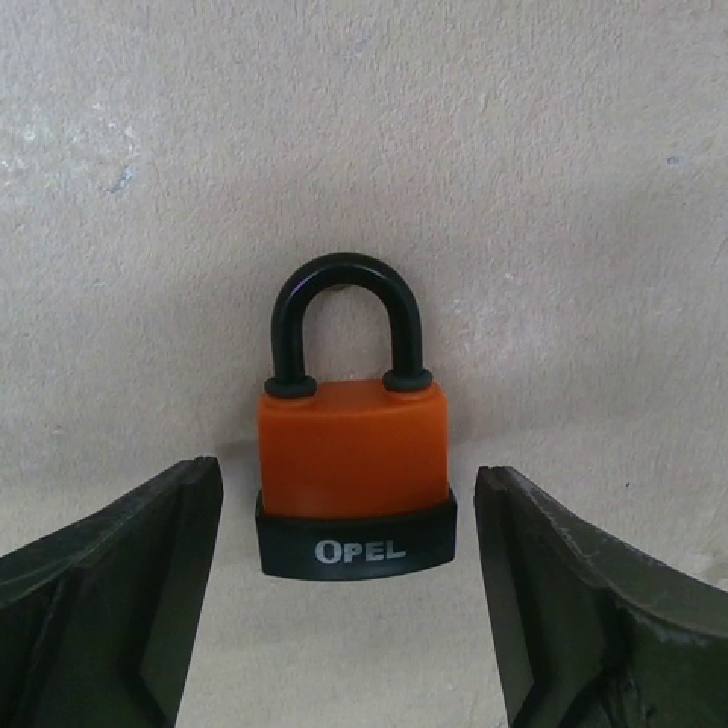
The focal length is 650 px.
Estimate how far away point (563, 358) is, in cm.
15.9
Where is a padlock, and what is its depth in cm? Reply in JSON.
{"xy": [352, 463], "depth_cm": 14.0}
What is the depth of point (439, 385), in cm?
15.8
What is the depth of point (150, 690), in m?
0.103
